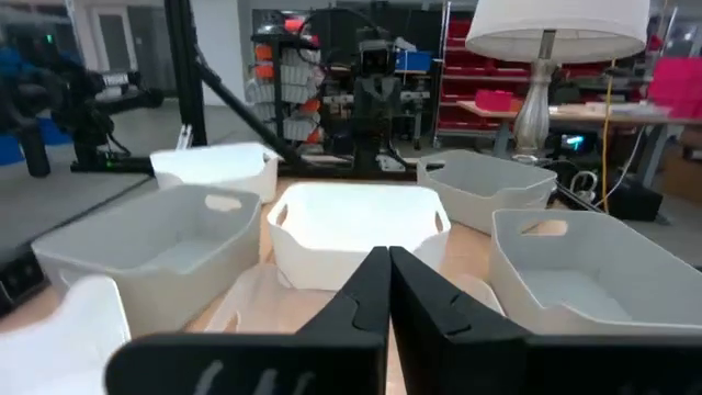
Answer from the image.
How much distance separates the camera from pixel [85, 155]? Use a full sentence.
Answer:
From the look of it, pixel [85, 155] is 75.9 centimeters from the camera.
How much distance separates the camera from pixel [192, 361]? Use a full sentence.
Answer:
From the look of it, pixel [192, 361] is 3.5 centimeters from the camera.
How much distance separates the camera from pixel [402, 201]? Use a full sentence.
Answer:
From the look of it, pixel [402, 201] is 47.5 centimeters from the camera.
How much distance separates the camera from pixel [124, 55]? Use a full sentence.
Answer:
From the look of it, pixel [124, 55] is 383.4 centimeters from the camera.
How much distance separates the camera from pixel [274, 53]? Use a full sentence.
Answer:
From the look of it, pixel [274, 53] is 252.4 centimeters from the camera.
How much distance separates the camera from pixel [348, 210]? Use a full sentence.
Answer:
From the look of it, pixel [348, 210] is 48.4 centimeters from the camera.
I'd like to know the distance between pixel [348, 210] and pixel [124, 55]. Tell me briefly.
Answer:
From pixel [348, 210] to pixel [124, 55] it is 445.7 centimeters.
